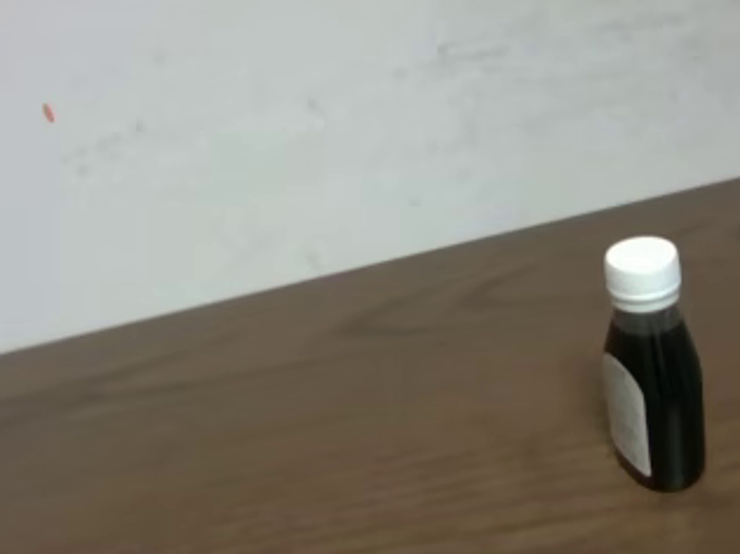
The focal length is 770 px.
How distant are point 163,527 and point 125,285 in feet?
0.900

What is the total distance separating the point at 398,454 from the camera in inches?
15.84

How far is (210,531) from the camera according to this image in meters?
0.390

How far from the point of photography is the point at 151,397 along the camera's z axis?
0.529 meters

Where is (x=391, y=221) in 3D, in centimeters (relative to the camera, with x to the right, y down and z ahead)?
(1.9, -4.3, 61.6)

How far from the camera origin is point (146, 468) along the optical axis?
17.94 inches

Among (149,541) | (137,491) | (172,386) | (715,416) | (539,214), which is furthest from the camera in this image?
(539,214)

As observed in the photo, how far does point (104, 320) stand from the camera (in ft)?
2.133

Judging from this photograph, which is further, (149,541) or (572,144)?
(572,144)

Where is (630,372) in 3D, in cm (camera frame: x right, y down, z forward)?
(10.8, 3.9, 30.2)

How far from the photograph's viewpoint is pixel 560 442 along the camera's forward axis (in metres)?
0.372

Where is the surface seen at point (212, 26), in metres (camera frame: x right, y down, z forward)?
(-0.102, -0.168, 0.557)

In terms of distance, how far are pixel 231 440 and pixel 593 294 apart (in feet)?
0.802

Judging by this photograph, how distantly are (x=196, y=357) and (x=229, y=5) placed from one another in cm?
24.1

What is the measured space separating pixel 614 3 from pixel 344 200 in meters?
0.249

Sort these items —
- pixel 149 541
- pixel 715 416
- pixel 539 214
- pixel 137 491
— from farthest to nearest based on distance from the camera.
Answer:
pixel 539 214, pixel 137 491, pixel 149 541, pixel 715 416

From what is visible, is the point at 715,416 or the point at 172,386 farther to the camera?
the point at 172,386

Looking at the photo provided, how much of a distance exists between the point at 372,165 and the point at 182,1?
0.542 feet

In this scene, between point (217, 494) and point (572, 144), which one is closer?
point (217, 494)

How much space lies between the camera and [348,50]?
562 millimetres

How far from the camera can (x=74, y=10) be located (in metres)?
0.555

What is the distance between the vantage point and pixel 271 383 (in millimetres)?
505

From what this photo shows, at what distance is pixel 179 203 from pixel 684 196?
39.6cm
